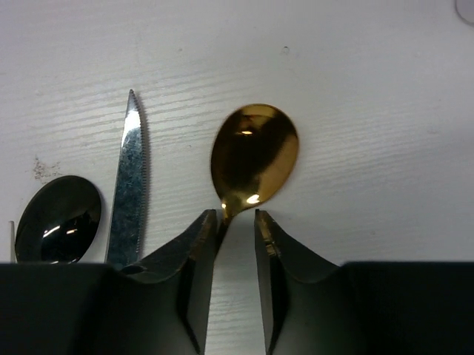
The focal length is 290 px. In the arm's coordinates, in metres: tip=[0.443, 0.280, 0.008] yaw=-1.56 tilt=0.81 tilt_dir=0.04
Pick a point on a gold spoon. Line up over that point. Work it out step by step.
Gold spoon: pixel (255, 148)
Spot straight below the gripper: (234, 217)
Offset right in the image ≈ 0.010 m
Offset up in the image ≈ 0.035 m
Image right, in the arm's axes = (cos(yaw), sin(yaw)) = (cos(-1.56), sin(-1.56)) = (0.011, -1.000)
Image up, in the arm's axes = (-sin(yaw), cos(yaw)) = (1.000, 0.011)
Move = offset right × image right + offset up × image up = 0.010 × (0.011, -1.000) + 0.035 × (1.000, 0.011) = (0.035, -0.010) m
New position = tip + move = (0.443, 0.280) + (0.035, -0.010) = (0.478, 0.270) m
Length of the move = √(0.035² + (-0.010)²) = 0.036 m
Lined up before moving (within 0.02 m)? 0.036 ≥ 0.02, so no
